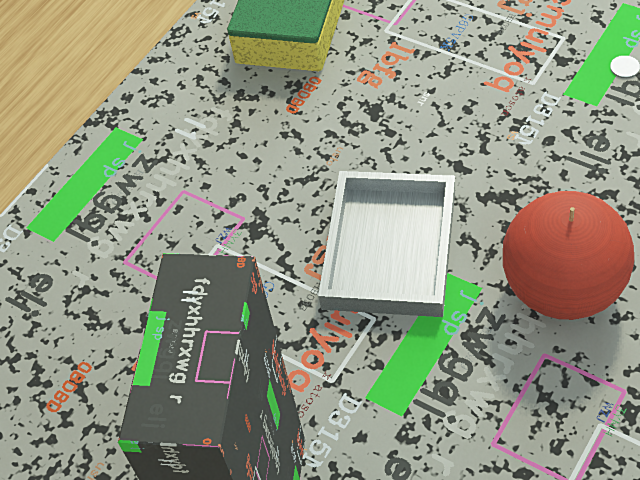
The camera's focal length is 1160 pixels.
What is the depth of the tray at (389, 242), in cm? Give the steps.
Physical size ≈ 7.7 cm
Edge pixels: (328, 237), (449, 248)
Size in pixels = √((449 - 328)² + (248 - 237)²) = 121 px
Depth = focal length × physical size / size in pixels = 1160 × 7.7 / 121 = 73.8 cm
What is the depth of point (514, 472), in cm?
64.9
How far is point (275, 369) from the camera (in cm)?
57.8
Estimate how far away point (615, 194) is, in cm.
75.2
